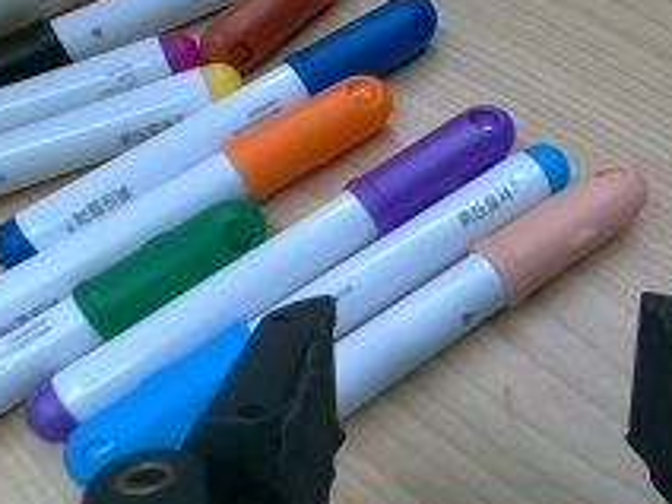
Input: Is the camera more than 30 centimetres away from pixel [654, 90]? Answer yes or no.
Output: no
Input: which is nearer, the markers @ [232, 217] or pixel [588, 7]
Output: the markers @ [232, 217]
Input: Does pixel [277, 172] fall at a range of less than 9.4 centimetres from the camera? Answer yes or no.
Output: no
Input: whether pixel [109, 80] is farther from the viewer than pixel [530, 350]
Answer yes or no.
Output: yes
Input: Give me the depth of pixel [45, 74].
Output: 20.8 centimetres
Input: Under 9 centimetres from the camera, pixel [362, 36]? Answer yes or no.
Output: no
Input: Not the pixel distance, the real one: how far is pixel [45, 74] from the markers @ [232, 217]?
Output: 7.8 centimetres
